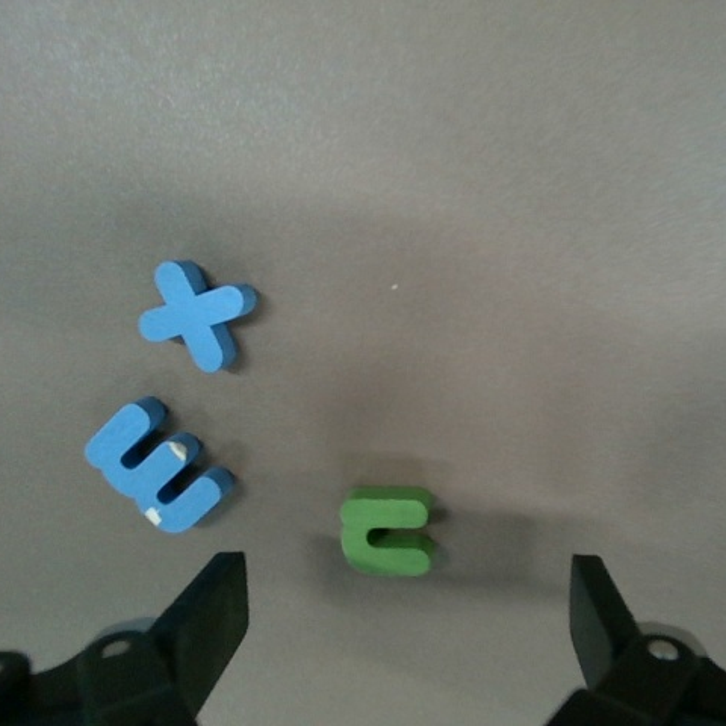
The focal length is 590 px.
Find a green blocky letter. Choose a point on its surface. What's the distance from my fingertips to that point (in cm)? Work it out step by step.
Where the fingertips would meet: pixel (408, 591), depth ≈ 16.4 cm
Green blocky letter: pixel (374, 510), depth ≈ 15.8 cm
Ahead = object depth − fingertip depth = 15.8 − 16.4 = -0.6 cm
Right of the fingertips ≈ -0.9 cm
Down from the fingertips ≈ -2.4 cm
Straight-line distance = √(ahead² + right² + down²) = √((-0.6)² + (-0.9)² + (-2.4)²) = 2.6 cm
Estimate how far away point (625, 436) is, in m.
0.16
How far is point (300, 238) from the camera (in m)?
0.15
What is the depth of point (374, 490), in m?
0.16
